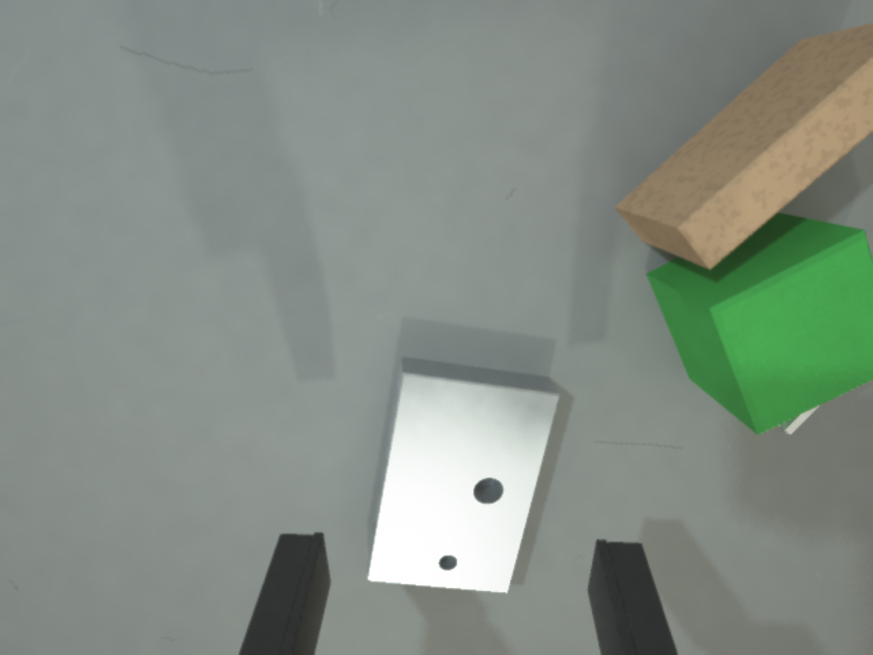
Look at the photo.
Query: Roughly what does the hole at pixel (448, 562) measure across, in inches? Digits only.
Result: 0.2
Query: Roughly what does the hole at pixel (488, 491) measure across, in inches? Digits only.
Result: 0.3
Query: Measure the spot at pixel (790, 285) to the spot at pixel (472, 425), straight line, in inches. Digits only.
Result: 3.2
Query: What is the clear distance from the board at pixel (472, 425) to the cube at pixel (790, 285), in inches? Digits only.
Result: 1.4
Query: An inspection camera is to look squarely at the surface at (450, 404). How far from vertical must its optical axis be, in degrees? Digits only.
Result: 0
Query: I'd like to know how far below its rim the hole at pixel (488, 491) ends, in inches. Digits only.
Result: 0.4
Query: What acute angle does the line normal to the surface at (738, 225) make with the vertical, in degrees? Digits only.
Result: 0
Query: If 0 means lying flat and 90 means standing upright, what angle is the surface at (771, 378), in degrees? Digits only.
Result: 0
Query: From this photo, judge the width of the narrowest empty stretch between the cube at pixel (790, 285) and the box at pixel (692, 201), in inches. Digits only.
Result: 0.4
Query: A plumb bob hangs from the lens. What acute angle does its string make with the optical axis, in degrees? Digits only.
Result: 19
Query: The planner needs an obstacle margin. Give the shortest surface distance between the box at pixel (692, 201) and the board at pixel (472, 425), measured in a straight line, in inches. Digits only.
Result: 1.8
